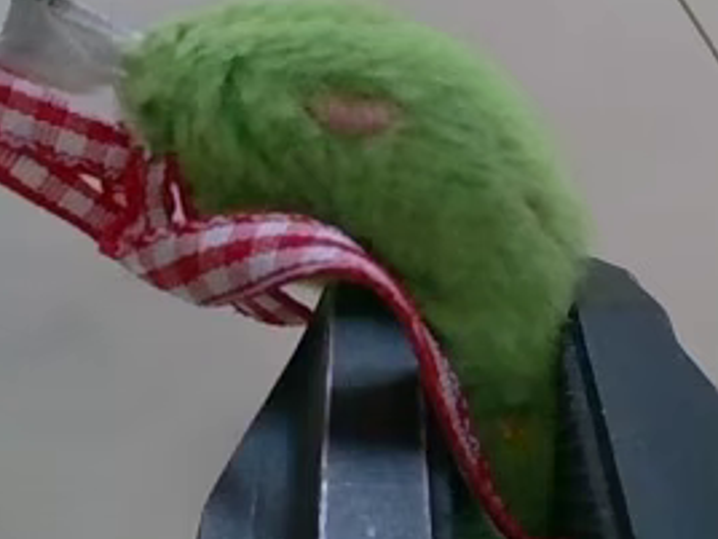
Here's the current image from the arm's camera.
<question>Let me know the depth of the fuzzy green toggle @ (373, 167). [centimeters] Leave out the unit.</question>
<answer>7.8</answer>
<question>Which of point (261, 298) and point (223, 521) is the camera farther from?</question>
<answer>point (261, 298)</answer>
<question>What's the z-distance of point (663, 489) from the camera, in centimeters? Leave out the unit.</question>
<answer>6.4</answer>
